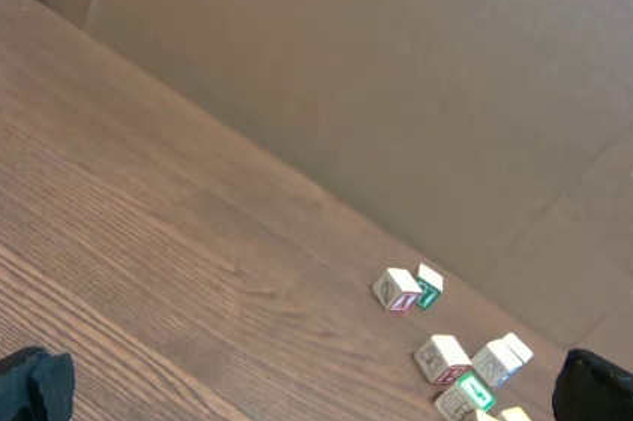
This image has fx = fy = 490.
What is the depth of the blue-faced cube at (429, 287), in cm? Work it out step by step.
Physical size: about 3.9 cm
Endpoints: (429, 268), (429, 306)
Apparent size = 306 - 268 = 38 px
Distance from the camera = focal length * physical size / apparent size = 490 * 3.9 / 38 = 50.3 cm
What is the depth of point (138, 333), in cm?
30.3
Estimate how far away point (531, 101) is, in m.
0.545
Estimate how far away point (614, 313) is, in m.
0.594
